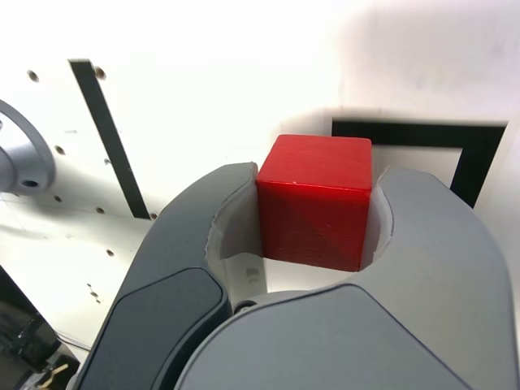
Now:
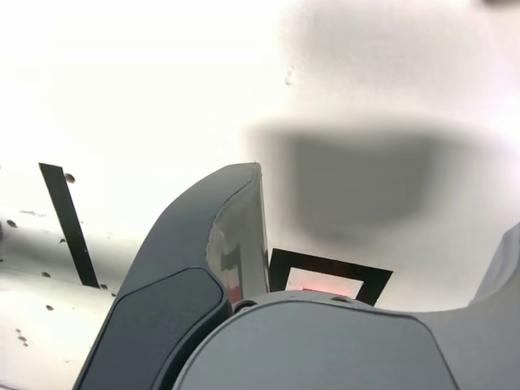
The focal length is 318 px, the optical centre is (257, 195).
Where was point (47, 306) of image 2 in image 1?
[108, 251]
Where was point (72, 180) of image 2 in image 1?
[102, 76]
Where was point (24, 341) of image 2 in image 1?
[96, 297]
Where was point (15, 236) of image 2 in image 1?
[65, 166]
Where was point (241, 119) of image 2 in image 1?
out of view
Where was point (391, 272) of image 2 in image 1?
[503, 128]
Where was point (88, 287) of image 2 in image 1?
[140, 219]
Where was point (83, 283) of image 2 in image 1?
[134, 216]
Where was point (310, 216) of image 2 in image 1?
[377, 53]
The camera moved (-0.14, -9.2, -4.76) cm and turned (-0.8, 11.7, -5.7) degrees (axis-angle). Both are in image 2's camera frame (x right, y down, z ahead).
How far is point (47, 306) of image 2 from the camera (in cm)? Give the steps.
Same point in image 1: (108, 251)
Lens distortion: small
Corrected for the turn = (108, 251) rotated by (0.8, -11.7, 5.7) degrees = (14, 233)
Disparity in y = 233 − 306 = -73 px
Pixels from centre = 233 − 195 = 38 px
Depth = (focal length × move down − pixels from centre × move ahead) ÷ disparity = (318 × (-9.2) − 38 × (-4.76)) ÷ (-73) = (-2925.6 − (-180.88)) ÷ (-73) = -2744.72 ÷ (-73) = 37.6 cm
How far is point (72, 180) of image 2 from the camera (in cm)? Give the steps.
Same point in image 1: (102, 76)
Lens distortion: small
Corrected for the turn = (102, 76) rotated by (0.8, -11.7, 5.7) degrees = (26, 34)
Disparity in y = 34 − 180 = -146 px
Pixels from centre = 34 − 195 = -161 px
Depth = (focal length × move down − pixels from centre × move ahead) ÷ disparity = (318 × (-9.2) − (-161) × (-4.76)) ÷ (-146) = (-2925.6 − 766.36) ÷ (-146) = -3691.96 ÷ (-146) = 25.3 cm
